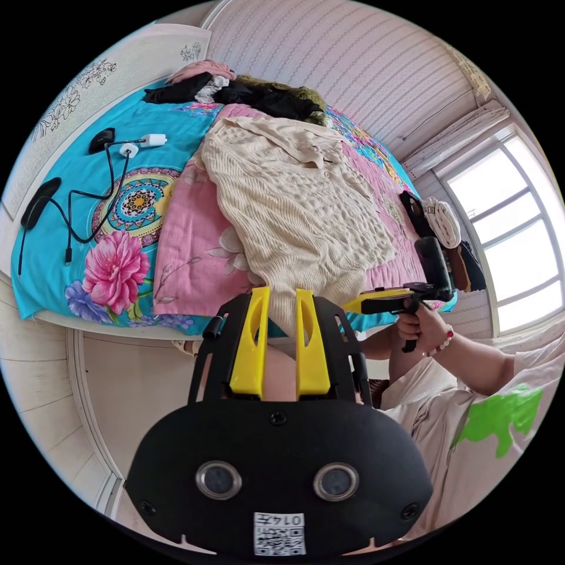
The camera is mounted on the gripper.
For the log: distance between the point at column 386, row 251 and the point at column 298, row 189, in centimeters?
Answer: 29.5 cm
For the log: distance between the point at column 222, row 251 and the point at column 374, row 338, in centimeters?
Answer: 72.8 cm
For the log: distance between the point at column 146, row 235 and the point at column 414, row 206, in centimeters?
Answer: 112.3 cm
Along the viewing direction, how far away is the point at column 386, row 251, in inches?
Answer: 16.1 in
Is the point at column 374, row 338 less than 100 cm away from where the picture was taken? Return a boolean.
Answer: true
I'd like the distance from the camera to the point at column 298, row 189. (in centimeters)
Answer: 31.3 cm
